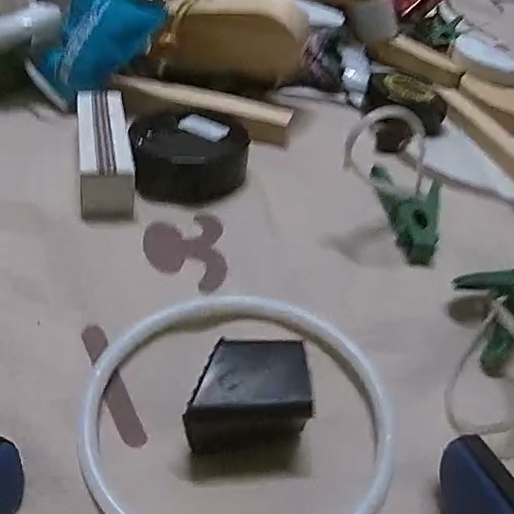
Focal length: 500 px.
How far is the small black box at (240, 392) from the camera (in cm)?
11.2
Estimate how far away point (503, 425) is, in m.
0.13
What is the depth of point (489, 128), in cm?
24.7
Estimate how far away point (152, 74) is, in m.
0.24
